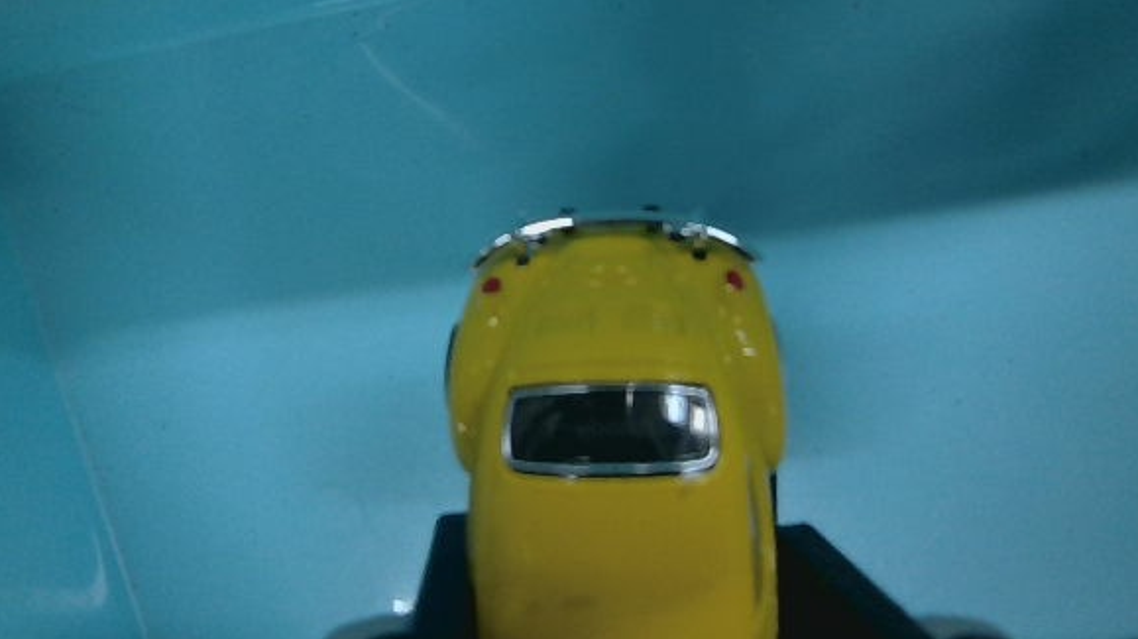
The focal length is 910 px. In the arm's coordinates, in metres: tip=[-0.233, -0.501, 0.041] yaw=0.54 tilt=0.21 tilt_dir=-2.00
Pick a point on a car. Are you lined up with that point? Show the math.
Car: pixel (618, 396)
Going straight down, the gripper lands at: (648, 470)
Gap right in the image ≈ 0.001 m
Gap up in the image ≈ 0.043 m
Image right, in the arm's axes = (cos(yaw), sin(yaw)) = (cos(0.54), sin(0.54)) = (0.858, 0.514)
Image up, in the arm's axes = (-sin(yaw), cos(yaw)) = (-0.514, 0.858)
Move = gap right × image right + gap up × image up = 0.001 × (0.858, 0.514) + 0.043 × (-0.514, 0.858) = (-0.021, 0.037) m
Goal = tip + move = (-0.233, -0.501) + (-0.021, 0.037) = (-0.254, -0.464) m
Distance to move = √((-0.021)² + 0.037²) = 0.043 m
Lined up (within 0.02 m)? 0.043 ≥ 0.02, so no
